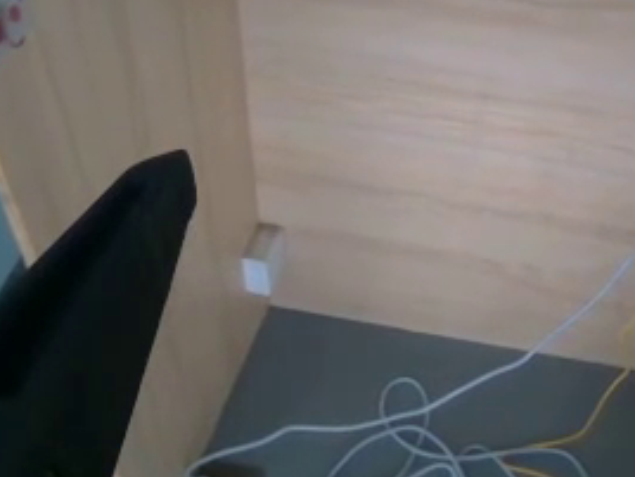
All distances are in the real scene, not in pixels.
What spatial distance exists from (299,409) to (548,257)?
0.47 meters

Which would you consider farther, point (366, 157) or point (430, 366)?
point (430, 366)

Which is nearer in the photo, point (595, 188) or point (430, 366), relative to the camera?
point (595, 188)

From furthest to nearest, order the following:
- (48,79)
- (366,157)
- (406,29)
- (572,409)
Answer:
(572,409)
(366,157)
(406,29)
(48,79)

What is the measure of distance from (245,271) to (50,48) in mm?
634

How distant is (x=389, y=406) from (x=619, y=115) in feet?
1.97

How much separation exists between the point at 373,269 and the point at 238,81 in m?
0.40

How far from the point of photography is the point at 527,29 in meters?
0.94

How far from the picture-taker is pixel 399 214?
3.955 feet

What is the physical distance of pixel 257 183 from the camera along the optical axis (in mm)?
1241

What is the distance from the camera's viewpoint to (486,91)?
1.01 metres

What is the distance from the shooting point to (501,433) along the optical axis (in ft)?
4.07

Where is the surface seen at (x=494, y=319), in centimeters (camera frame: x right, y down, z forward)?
(30.5, 13.7, 131.0)

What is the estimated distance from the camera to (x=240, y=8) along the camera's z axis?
1034mm

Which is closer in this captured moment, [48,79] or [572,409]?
[48,79]

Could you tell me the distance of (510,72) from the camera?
98.6cm

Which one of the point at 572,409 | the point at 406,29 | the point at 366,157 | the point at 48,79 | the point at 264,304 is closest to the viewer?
the point at 48,79

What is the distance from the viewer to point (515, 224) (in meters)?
1.16

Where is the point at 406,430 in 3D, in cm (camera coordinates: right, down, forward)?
(14.9, 30.6, 126.3)

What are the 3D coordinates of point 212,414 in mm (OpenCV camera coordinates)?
(-152, 269, 1266)

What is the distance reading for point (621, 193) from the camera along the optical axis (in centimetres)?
106.2

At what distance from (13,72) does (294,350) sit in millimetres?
814

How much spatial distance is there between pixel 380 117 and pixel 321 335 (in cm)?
45.2
